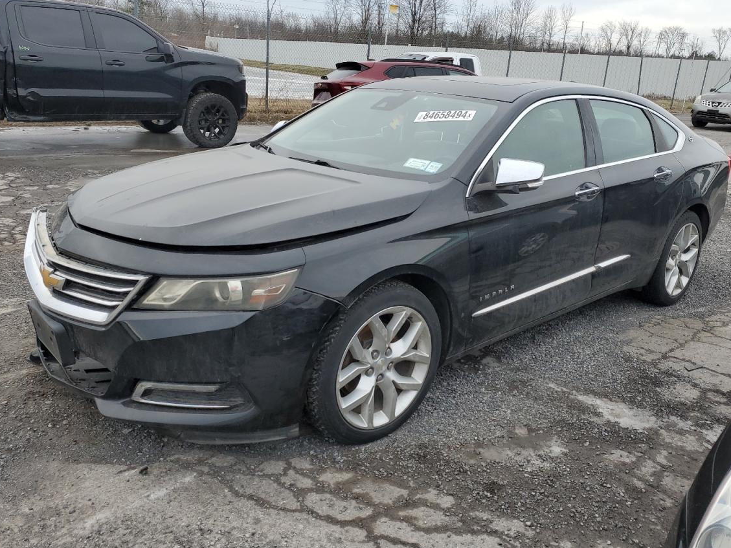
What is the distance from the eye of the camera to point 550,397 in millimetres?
3486

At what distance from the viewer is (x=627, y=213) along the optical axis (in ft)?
13.5

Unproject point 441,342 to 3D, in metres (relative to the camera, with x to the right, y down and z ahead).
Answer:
(0.36, 0.32, 3.20)

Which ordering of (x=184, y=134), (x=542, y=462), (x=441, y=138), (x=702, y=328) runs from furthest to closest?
(x=184, y=134), (x=702, y=328), (x=441, y=138), (x=542, y=462)

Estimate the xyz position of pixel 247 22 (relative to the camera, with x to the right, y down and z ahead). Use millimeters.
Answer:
(-3661, -7788, 21077)

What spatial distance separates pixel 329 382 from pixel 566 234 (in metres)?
1.70

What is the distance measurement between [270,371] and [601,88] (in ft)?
10.0

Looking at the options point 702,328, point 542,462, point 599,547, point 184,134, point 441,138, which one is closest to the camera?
point 599,547

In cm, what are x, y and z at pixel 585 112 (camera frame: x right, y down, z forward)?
(131, -96, 402)

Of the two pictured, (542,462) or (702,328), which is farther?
(702,328)

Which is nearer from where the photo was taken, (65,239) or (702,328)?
(65,239)

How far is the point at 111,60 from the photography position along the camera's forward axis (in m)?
9.02

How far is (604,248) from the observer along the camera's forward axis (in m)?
4.02

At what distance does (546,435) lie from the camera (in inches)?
123

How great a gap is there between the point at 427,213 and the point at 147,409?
1407 millimetres

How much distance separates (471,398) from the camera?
135 inches

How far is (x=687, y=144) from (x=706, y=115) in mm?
16087

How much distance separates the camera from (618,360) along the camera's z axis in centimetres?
400

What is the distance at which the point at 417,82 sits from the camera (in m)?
4.15

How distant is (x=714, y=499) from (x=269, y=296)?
1.55 meters

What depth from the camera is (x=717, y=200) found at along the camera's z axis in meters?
5.09

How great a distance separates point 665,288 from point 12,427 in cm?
408

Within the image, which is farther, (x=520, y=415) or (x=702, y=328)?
(x=702, y=328)
